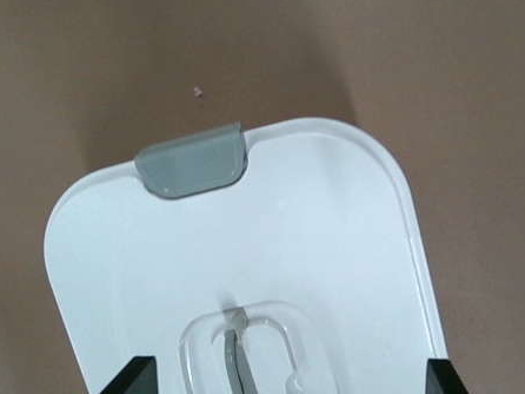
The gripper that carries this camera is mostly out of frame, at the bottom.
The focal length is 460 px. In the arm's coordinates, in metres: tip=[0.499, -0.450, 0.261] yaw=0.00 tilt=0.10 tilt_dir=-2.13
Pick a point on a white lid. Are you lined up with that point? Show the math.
White lid: at (312, 237)
Going straight down, the gripper lands at: (312, 283)
Offset right in the image ≈ 0.001 m
Offset up in the image ≈ 0.028 m
Image right, in the arm's axes = (cos(yaw), sin(yaw)) = (cos(0.00), sin(0.00)) = (1.000, 0.000)
Image up, in the arm's axes = (-sin(yaw), cos(yaw)) = (0.000, 1.000)
Move = offset right * image right + offset up * image up = 0.001 * (1.000, 0.000) + 0.028 * (0.000, 1.000) = (0.001, 0.028) m
Goal = tip + move = (0.499, -0.450) + (0.001, 0.028) = (0.500, -0.422) m
Distance to move = sqrt(0.001^2 + 0.028^2) = 0.028 m
Lined up (within 0.02 m)? 0.028 >= 0.02, so no
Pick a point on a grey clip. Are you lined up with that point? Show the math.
Grey clip: at (205, 161)
Going straight down, the gripper lands at: (312, 283)
Offset right in the image ≈ -0.058 m
Offset up in the image ≈ 0.074 m
Image right, in the arm's axes = (cos(yaw), sin(yaw)) = (cos(0.00), sin(0.00)) = (1.000, 0.000)
Image up, in the arm's axes = (-sin(yaw), cos(yaw)) = (0.000, 1.000)
Move = offset right * image right + offset up * image up = -0.058 * (1.000, 0.000) + 0.074 * (0.000, 1.000) = (-0.058, 0.074) m
Goal = tip + move = (0.499, -0.450) + (-0.058, 0.074) = (0.441, -0.376) m
Distance to move = sqrt((-0.058)^2 + 0.074^2) = 0.094 m
Lined up (within 0.02 m)? 0.094 >= 0.02, so no
